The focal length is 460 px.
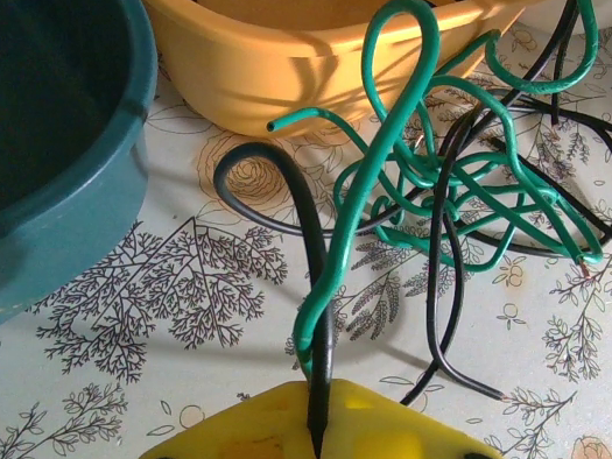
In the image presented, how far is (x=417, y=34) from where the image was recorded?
0.133 metres

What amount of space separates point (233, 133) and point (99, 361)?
96mm

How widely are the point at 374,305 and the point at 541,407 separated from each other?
6.9 centimetres

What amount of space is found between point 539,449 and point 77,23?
0.209 metres

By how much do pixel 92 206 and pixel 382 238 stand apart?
102 millimetres

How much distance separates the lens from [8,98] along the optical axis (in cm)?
16.8

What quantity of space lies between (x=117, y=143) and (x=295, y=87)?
0.065 metres

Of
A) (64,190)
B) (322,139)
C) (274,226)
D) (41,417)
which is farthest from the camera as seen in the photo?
(322,139)

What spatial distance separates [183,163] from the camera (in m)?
0.173

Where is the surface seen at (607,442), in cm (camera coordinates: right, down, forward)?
(10.6, 7.5, 15.6)

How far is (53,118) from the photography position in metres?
0.167

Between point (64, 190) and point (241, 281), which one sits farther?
point (241, 281)

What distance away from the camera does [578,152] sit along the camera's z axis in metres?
0.206

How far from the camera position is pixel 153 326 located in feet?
0.485

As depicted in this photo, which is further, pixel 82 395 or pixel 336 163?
pixel 336 163

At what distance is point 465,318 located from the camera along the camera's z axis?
0.166 meters

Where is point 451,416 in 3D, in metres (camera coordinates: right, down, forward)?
(0.049, 0.063, 0.151)

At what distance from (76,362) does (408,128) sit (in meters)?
0.153

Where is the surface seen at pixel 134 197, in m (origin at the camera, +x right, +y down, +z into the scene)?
(-0.052, -0.010, 0.138)

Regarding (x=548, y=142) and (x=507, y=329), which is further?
(x=548, y=142)

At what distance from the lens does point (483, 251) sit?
17.8cm

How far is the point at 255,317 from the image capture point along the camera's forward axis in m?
0.154

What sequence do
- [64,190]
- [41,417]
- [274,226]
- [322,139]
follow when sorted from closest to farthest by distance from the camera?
1. [64,190]
2. [41,417]
3. [274,226]
4. [322,139]
